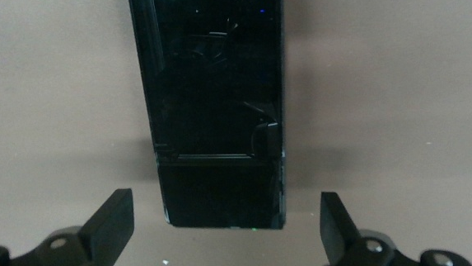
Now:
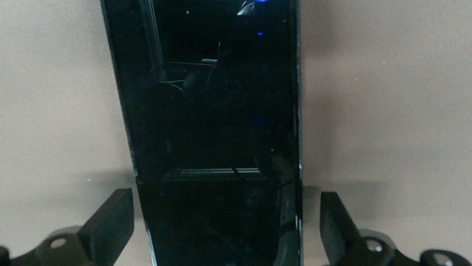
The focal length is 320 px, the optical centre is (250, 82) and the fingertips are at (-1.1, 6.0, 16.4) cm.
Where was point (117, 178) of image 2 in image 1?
[138, 144]
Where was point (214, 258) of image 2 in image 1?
[216, 208]
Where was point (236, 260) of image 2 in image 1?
[233, 210]
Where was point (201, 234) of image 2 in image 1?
[206, 193]
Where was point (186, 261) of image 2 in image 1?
[194, 212]
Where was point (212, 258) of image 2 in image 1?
[215, 209]
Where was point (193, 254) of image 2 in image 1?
[199, 208]
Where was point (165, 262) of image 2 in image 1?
[178, 212]
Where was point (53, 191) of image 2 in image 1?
[83, 154]
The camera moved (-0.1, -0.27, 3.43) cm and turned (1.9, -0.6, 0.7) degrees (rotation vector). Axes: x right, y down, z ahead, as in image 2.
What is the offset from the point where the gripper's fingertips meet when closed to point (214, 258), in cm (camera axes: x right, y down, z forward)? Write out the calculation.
Match in image 1: (216, 208)
Lens distortion: small
With the camera's turn undone = (216, 208) rotated by (-1.9, 0.6, -0.7) degrees = (221, 221)
Shift in y = 221 - 258 = -37 px
Pixels from centre = 221 - 82 = 139 px
Depth = (focal length * move down - pixels from centre * move ahead) / shift = (320 * (-0.27) - 139 * 3.43) / (-37) = (-86.4 - 476.77) / (-37) = -563.17 / (-37) = 15.2 cm
Right of the camera = (x - centre x) * depth / focal length = (214 - 250) * 15.2 / 320 = -1.7 cm
Down from the camera = (y - centre y) * depth / focal length = (258 - 82) * 15.2 / 320 = 8.4 cm
From the fingertips = (right, down, depth) - fingertips = (-1.7, 8.4, 15.2) - (-1.1, 6.0, 16.4) = (-0.6, 2.4, -1.2) cm
Between the fingers? no
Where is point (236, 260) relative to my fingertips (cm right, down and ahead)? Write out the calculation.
Match in image 1: (233, 210)
Lens distortion: small
With the camera's turn undone = (233, 210) rotated by (-1.9, 0.6, -0.7) degrees = (238, 223)
Shift in y = 223 - 260 = -37 px
Pixels from centre = 223 - 82 = 141 px
Depth = (focal length * move down - pixels from centre * move ahead) / shift = (320 * (-0.27) - 141 * 3.43) / (-37) = (-86.4 - 483.63) / (-37) = -570.03 / (-37) = 15.4 cm
Right of the camera = (x - centre x) * depth / focal length = (236 - 250) * 15.4 / 320 = -0.7 cm
Down from the camera = (y - centre y) * depth / focal length = (260 - 82) * 15.4 / 320 = 8.6 cm
From the fingertips = (right, down, depth) - fingertips = (-0.7, 8.6, 15.4) - (-1.1, 6.0, 16.4) = (0.4, 2.6, -1.0) cm
Between the fingers? no
